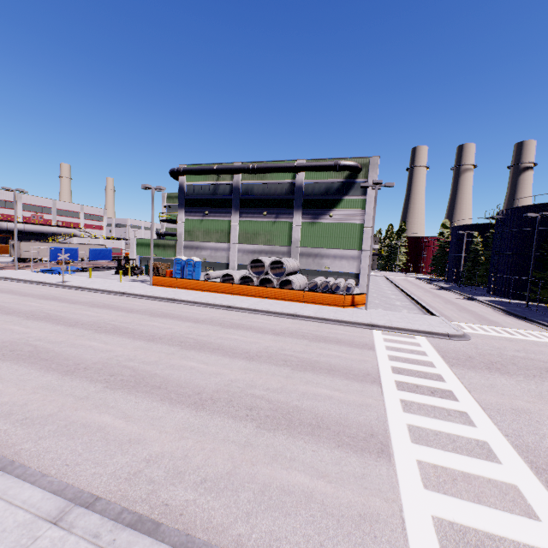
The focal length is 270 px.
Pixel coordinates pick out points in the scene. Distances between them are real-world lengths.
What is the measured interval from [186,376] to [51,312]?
12.5 metres

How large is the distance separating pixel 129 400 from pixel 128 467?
2633 mm

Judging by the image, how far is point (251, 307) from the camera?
2003 centimetres

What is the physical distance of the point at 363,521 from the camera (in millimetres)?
4652

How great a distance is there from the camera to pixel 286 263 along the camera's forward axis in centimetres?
2650

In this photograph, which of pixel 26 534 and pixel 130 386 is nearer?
pixel 26 534

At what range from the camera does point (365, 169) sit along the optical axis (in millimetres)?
29766

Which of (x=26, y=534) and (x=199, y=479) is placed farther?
(x=199, y=479)

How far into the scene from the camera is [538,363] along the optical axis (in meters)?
12.8

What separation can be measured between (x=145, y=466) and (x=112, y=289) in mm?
21979

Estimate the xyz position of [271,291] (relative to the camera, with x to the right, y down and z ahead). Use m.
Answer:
(-0.26, 1.54, 23.97)

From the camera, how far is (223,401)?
8055 mm

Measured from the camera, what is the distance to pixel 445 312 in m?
24.7

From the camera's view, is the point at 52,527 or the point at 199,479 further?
the point at 199,479

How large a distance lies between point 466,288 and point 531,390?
4417 cm

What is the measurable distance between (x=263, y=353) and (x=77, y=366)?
689 cm

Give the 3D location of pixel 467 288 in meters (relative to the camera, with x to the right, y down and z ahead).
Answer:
(33.30, 2.58, 47.25)

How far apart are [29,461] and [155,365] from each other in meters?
4.77

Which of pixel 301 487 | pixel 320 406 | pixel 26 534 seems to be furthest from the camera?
pixel 320 406

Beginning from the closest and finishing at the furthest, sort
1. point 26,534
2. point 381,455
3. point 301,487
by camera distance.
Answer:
point 26,534 → point 301,487 → point 381,455

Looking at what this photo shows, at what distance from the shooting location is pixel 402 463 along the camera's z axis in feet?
19.7

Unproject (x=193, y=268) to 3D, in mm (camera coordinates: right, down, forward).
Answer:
(-10117, -703, 34625)

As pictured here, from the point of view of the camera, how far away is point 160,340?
12.9 meters
